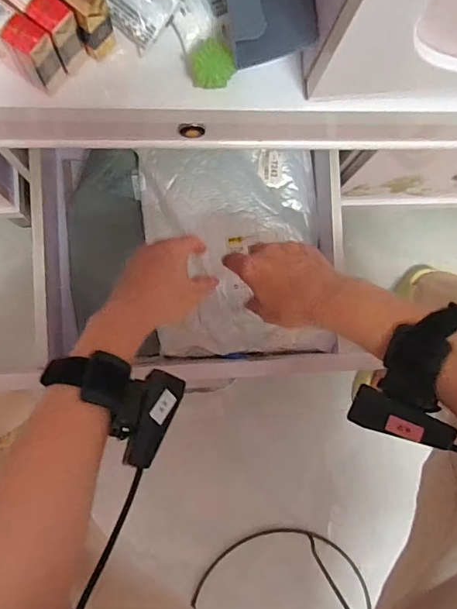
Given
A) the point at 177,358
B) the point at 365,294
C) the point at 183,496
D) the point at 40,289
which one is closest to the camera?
the point at 365,294

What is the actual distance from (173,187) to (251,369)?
315 millimetres

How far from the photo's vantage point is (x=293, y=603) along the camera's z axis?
711 mm

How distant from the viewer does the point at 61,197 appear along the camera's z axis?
1.918 ft

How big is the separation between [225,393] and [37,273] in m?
0.349

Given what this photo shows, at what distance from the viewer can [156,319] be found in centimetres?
34.5

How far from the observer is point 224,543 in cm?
71.8

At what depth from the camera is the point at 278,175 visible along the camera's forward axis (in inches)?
23.28

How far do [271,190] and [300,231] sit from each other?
0.063 m

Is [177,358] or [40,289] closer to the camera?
[40,289]

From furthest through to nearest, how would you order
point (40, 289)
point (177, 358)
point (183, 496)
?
point (183, 496) → point (177, 358) → point (40, 289)

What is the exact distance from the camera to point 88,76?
37.7cm

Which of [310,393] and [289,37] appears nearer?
[289,37]

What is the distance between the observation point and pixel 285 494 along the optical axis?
0.745 metres

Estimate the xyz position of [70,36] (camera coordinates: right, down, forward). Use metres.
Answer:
(-0.111, -0.187, 0.333)

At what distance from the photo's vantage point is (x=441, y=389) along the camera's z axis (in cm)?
30.0

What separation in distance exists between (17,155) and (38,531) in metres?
0.409

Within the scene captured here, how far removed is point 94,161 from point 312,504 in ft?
2.028

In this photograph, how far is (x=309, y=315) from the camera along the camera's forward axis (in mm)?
364

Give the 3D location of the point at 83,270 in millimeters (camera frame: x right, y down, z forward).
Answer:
(-181, -42, 578)

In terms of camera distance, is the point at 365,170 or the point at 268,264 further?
the point at 365,170

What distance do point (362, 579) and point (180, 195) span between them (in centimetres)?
64.7

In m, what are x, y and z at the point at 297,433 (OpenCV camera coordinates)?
(0.113, 0.214, 0.755)
